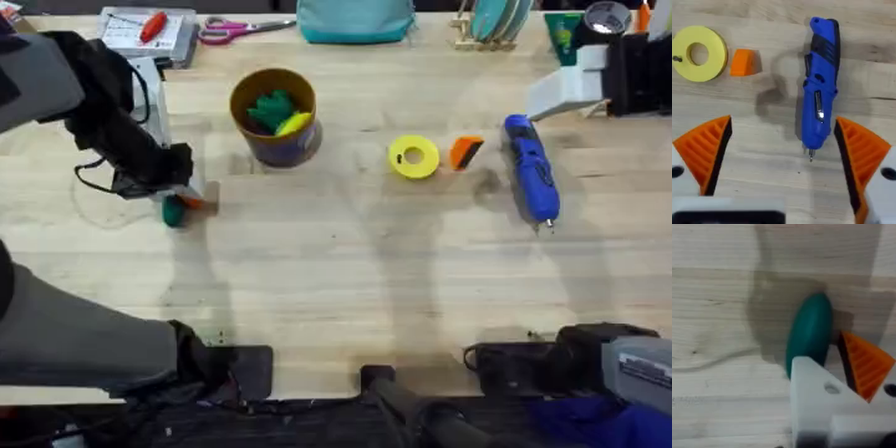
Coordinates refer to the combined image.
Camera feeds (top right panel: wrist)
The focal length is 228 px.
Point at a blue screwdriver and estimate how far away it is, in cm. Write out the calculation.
Pixel: (819, 87)
Opposite edges: (816, 148), (824, 18)
Size in the image = sqrt((824 - 816)^2 + (148 - 18)^2) = 130 px
Actual size: about 20.1 cm
Distance = focal length * actual size / size in the image = 228 * 20.1 / 130 = 35.3 cm
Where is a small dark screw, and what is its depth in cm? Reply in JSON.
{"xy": [676, 59], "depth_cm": 36.2}
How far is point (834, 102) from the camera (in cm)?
39.3
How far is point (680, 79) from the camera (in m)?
0.390
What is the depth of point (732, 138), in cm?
40.6
